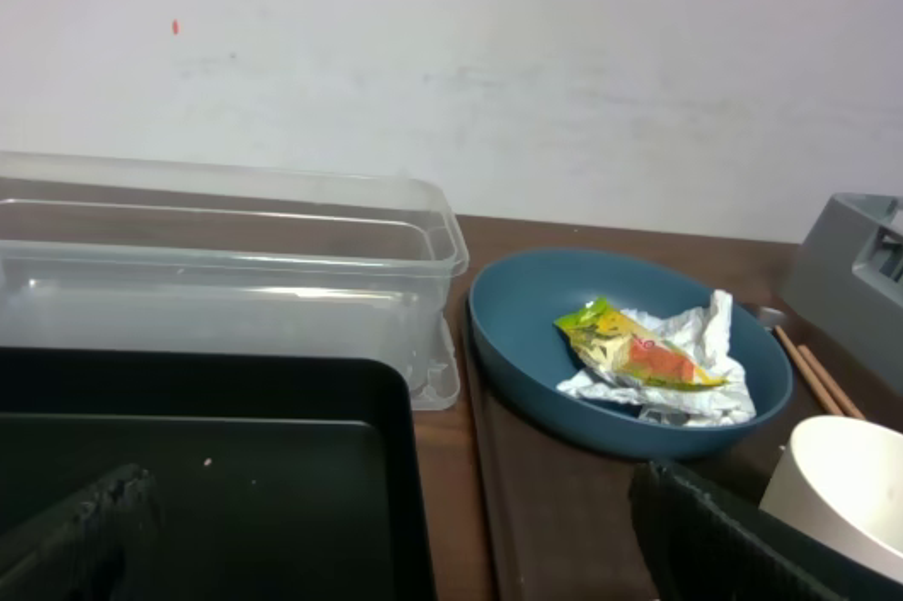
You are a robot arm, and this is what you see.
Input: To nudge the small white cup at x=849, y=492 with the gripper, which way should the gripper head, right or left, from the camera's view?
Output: right
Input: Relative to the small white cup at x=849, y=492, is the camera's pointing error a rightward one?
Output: no
